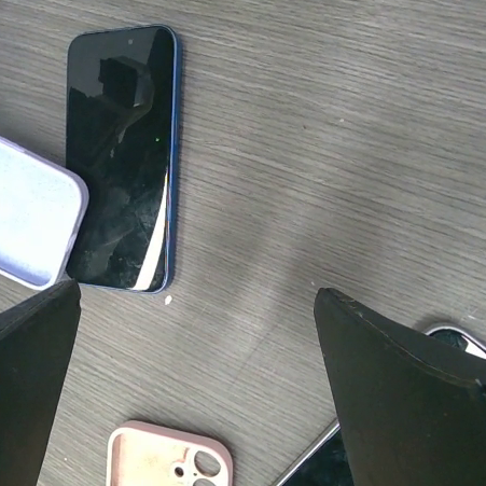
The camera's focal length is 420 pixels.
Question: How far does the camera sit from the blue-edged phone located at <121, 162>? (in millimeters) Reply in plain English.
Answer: The blue-edged phone located at <121, 162> appears at a camera distance of 240 mm.

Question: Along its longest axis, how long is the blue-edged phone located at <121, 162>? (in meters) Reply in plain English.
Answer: End to end, the blue-edged phone located at <121, 162> spans about 0.148 m.

